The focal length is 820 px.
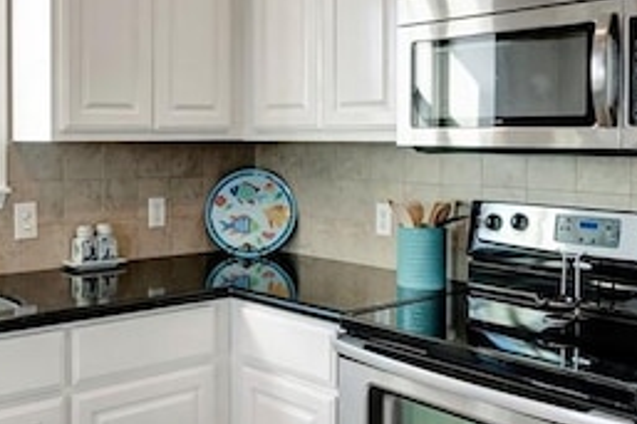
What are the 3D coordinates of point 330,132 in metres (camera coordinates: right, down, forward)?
(0.04, -0.25, 2.63)

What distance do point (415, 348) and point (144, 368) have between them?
85cm

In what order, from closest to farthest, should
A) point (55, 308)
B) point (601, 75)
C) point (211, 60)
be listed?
point (601, 75), point (55, 308), point (211, 60)

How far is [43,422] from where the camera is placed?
2.14m

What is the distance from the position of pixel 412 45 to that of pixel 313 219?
1.03m

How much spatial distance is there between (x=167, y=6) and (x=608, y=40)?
1483 millimetres

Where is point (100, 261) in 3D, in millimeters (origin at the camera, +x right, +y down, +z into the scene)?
(-764, 174, 2829)

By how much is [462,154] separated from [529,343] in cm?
89

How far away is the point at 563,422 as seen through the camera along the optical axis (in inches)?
63.3

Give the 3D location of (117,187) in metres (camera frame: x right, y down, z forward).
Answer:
(-0.74, -0.09, 2.99)

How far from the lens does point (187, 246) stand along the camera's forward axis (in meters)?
3.20

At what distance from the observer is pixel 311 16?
266cm

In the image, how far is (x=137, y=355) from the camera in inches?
91.4

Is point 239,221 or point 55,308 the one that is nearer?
point 55,308

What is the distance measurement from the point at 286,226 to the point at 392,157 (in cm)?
55

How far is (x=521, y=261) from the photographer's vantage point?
2.35m

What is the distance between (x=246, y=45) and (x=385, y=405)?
1455mm

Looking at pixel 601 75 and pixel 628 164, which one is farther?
pixel 628 164

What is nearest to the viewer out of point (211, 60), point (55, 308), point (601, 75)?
point (601, 75)

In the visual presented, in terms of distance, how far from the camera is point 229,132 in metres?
2.91

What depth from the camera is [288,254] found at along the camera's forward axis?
3.15m

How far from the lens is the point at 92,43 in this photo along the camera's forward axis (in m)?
2.57

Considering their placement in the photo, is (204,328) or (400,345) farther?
(204,328)
